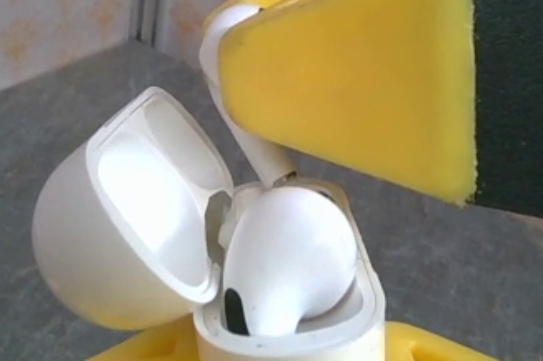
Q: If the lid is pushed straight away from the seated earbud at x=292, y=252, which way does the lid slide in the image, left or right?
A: left
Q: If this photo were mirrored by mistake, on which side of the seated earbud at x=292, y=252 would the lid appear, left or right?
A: right
